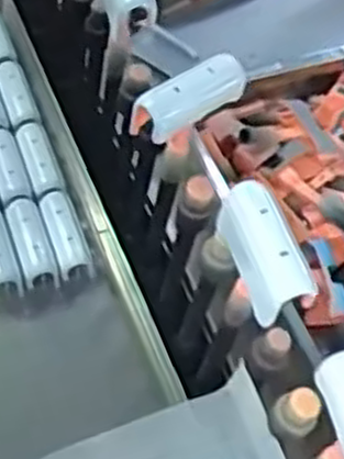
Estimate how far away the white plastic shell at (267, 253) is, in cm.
47.6
